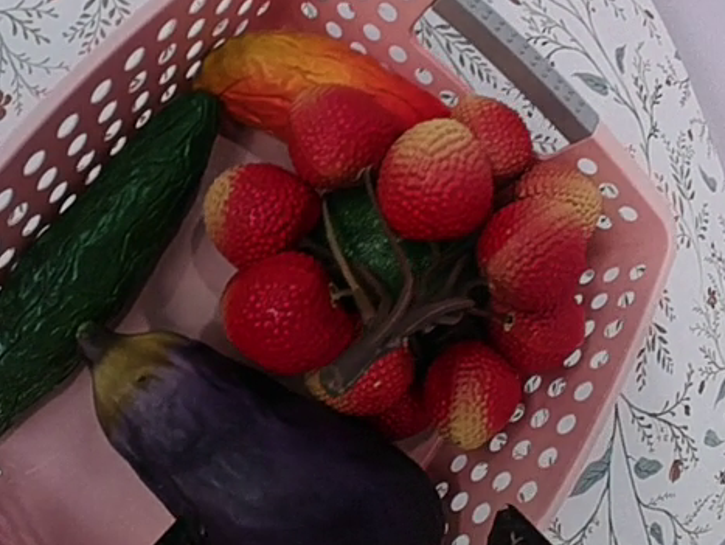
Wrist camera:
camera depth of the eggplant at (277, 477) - 15.0 cm
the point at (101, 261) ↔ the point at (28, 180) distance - 3.8 cm
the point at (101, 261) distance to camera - 16.2 cm
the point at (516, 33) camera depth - 18.0 cm
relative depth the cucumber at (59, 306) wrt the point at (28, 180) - 2.0 cm
